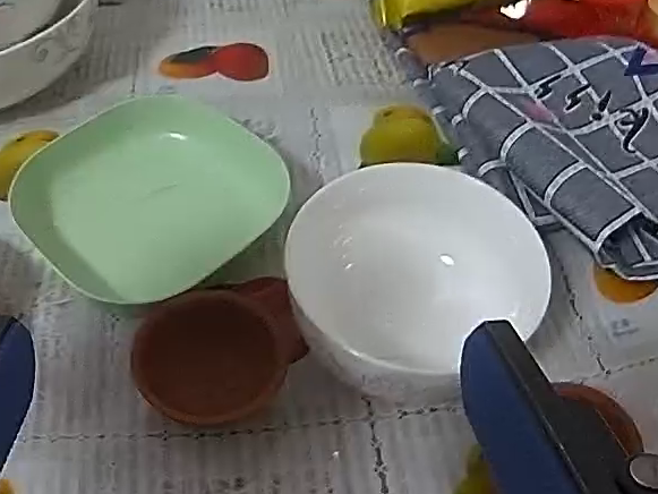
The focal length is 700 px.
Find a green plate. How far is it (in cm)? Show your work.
Position in the image: (143, 198)
Endpoints: (53, 267), (240, 124)
Size in pixels = √((240 − 53)² + (267 − 124)²) = 235 px
True size ≈ 13.9 cm
Distance = focal length × true size / size in pixels = 700 × 13.9 / 235 = 41.4 cm
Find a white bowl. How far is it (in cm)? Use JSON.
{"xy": [401, 255], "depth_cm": 34.9}
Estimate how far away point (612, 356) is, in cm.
31.4
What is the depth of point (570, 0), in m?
0.494
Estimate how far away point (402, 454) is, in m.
0.288
